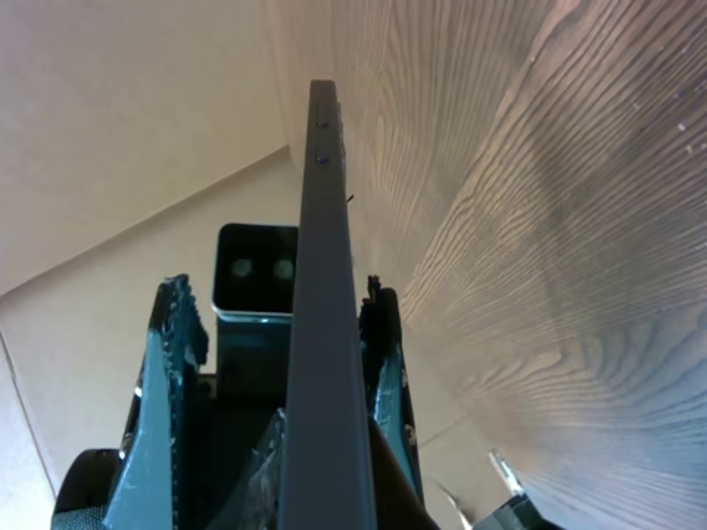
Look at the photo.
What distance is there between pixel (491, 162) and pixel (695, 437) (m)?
~0.239 meters
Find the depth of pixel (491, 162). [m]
~0.363 meters
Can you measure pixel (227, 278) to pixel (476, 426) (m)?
~0.767 meters
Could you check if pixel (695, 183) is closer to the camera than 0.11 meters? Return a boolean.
false
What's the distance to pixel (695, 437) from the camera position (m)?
~0.334 meters
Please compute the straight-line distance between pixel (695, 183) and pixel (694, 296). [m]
~0.073 meters
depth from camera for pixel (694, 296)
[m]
~0.266 meters
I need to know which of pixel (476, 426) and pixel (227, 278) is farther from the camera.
pixel (476, 426)
